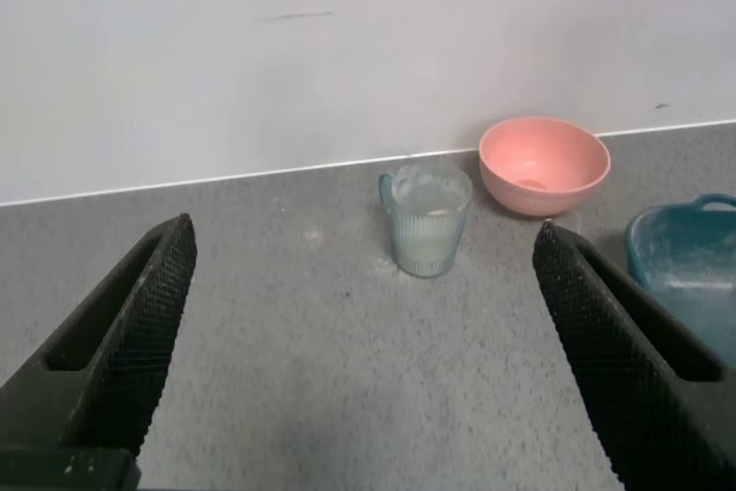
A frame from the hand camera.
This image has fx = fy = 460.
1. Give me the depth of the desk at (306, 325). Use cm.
Around 49.8 centimeters.
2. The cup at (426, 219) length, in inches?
That's around 4.9 inches.
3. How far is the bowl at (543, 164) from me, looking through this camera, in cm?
It's about 58.6 centimeters away.
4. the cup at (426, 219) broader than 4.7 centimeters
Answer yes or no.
yes
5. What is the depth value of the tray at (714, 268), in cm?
Its depth is about 47.5 centimeters.
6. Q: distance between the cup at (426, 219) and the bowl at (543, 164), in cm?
My estimate is 24.0 centimeters.
